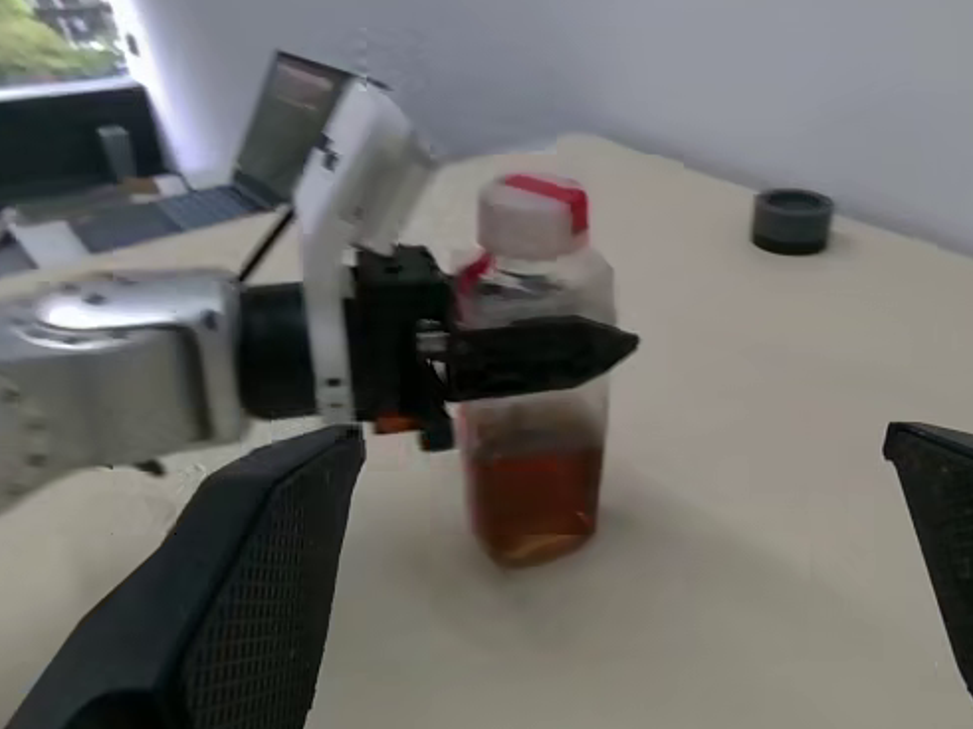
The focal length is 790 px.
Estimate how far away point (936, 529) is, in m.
0.092
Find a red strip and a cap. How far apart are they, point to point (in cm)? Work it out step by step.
Red strip: at (571, 197), depth ≈ 24.9 cm
Cap: at (532, 216), depth ≈ 24.4 cm
Difference across the image ≈ 1.4 cm
Depth difference = 24.9 - 24.4 = 0.5 cm
Total distance = √(difference across the image² + depth difference²) = √(1.4² + 0.5²) = 1.5 cm
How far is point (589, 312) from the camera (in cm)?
26.5
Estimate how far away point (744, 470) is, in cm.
39.2
